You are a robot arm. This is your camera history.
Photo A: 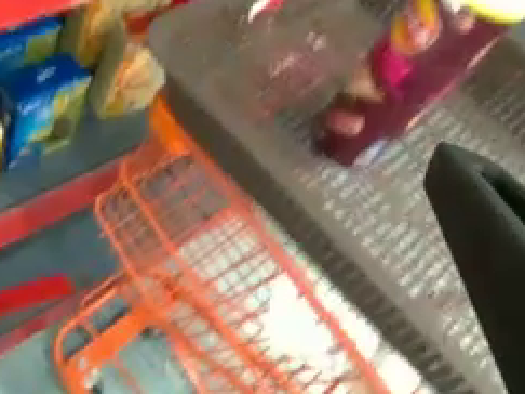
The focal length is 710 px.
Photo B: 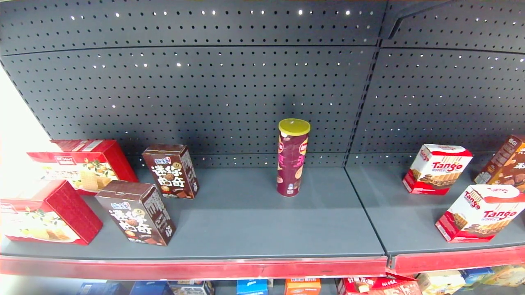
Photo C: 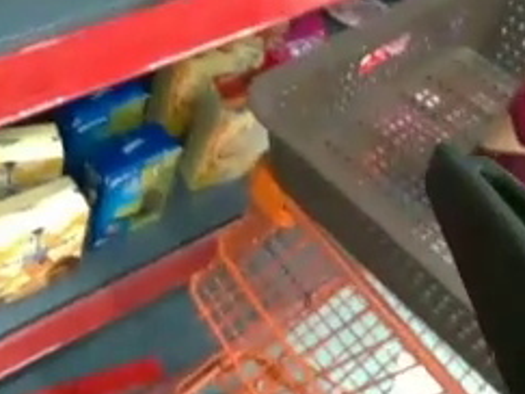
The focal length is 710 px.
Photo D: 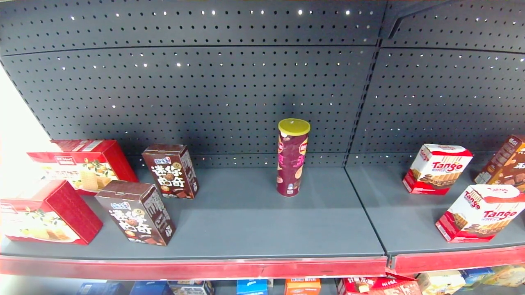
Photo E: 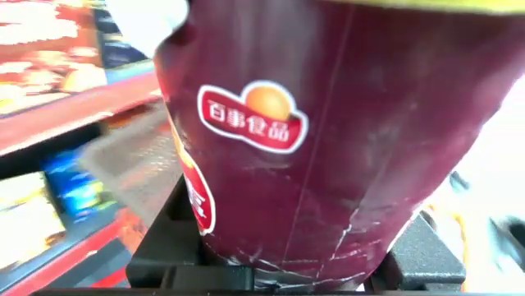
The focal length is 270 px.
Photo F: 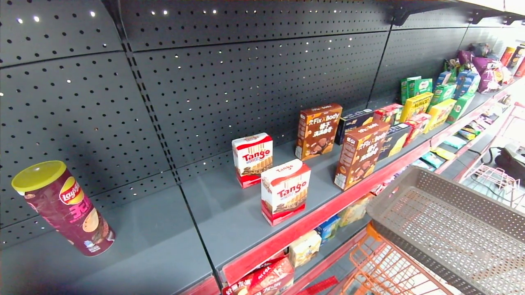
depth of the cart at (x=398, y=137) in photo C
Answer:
about 63.1 cm
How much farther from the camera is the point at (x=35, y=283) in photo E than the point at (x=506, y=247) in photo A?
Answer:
46.2 cm
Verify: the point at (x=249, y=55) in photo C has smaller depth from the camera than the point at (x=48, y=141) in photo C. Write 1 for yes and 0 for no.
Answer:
0
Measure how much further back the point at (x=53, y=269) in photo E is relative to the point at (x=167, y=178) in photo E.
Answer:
about 8.5 cm
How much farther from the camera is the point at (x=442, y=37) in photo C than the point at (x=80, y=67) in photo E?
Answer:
30.4 cm
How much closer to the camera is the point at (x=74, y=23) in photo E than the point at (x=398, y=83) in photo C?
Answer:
32.0 cm
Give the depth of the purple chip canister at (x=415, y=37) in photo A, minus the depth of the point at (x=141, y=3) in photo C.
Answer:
11.4 cm
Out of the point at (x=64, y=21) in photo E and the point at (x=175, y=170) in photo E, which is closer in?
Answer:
the point at (x=64, y=21) in photo E
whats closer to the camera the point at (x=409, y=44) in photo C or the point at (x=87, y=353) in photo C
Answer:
the point at (x=409, y=44) in photo C
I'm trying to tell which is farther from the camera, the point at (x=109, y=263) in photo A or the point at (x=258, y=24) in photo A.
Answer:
the point at (x=109, y=263) in photo A
